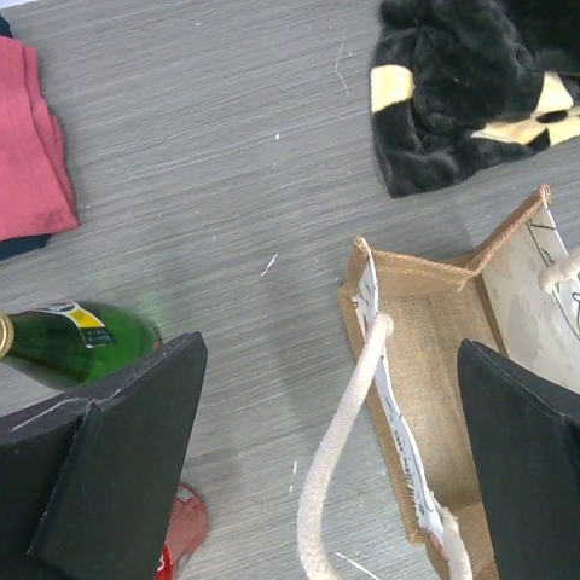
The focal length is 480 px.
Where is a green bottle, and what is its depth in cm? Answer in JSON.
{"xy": [67, 344], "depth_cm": 27.6}
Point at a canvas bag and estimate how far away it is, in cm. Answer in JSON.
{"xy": [512, 296], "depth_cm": 34.8}
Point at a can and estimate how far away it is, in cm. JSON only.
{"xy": [187, 526], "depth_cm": 33.5}
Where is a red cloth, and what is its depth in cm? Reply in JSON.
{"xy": [11, 187], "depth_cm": 39.2}
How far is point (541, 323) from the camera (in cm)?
31.9
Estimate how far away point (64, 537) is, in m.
0.074
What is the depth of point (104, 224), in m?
0.425
